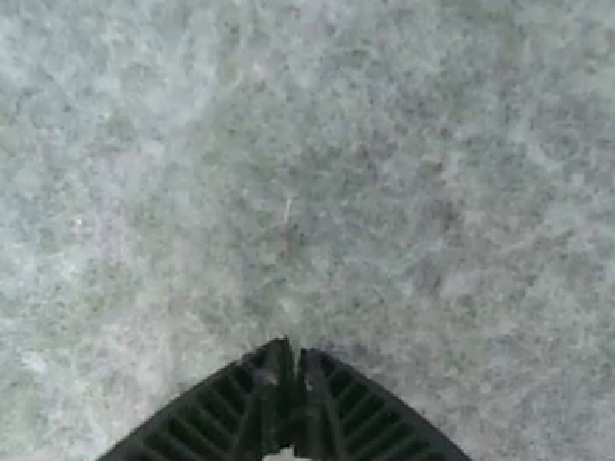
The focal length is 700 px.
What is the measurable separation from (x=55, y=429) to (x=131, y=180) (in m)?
0.052

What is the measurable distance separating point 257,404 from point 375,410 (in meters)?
0.019

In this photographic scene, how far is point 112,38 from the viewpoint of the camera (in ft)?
0.416

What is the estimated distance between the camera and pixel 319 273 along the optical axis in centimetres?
12.9

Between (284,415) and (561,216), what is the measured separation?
59 millimetres

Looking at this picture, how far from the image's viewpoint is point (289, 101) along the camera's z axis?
0.410 ft

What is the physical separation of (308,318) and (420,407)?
0.087ft

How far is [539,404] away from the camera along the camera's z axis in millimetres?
128

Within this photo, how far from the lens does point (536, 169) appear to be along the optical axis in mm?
122

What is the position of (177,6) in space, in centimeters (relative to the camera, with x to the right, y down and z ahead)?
(-2.3, -3.9, 12.5)

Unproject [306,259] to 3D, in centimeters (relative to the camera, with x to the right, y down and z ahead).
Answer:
(0.0, 0.5, 12.9)

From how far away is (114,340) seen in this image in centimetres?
13.5

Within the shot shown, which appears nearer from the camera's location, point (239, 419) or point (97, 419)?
point (239, 419)

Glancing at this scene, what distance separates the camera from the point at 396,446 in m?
0.098

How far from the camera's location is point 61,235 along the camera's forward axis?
0.133 metres

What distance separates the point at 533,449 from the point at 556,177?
5.0cm

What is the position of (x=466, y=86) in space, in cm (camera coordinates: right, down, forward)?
(2.7, -2.5, 12.1)

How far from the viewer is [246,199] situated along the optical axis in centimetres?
12.8
